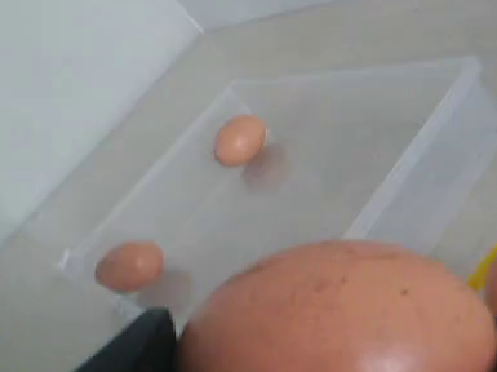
Query: Would you mind estimating how wide the speckled brown egg seen at (239, 141) is?
Result: 3.9 cm or so.
Query: What is the longest dimension of the speckled brown egg seen at (239, 141)?
Result: That's around 5.8 cm.
